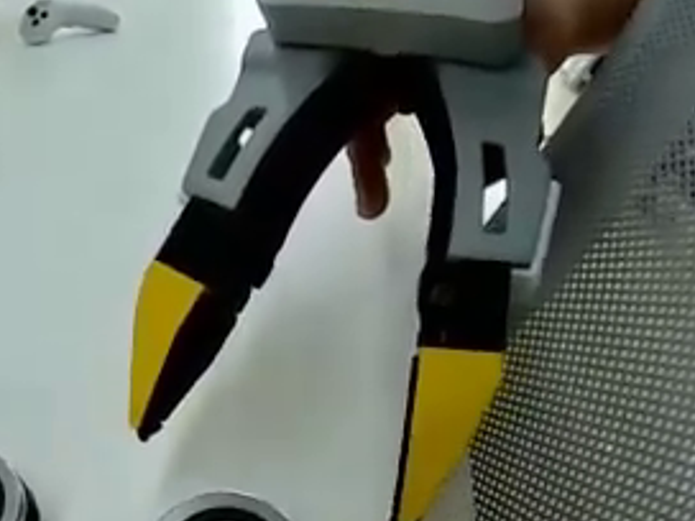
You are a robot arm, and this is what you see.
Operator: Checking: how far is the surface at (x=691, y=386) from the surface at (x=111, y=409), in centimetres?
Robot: They're about 19.3 centimetres apart.
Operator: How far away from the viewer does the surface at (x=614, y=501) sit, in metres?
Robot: Estimated at 0.145 metres.
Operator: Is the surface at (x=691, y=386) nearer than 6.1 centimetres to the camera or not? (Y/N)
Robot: N
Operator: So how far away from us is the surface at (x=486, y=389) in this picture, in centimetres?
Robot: The camera is 12.5 centimetres from the surface at (x=486, y=389).
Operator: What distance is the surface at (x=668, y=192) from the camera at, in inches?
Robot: I'd say 7.0 inches.
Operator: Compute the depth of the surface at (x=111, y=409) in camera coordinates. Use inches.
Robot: Approximately 6.6 inches.
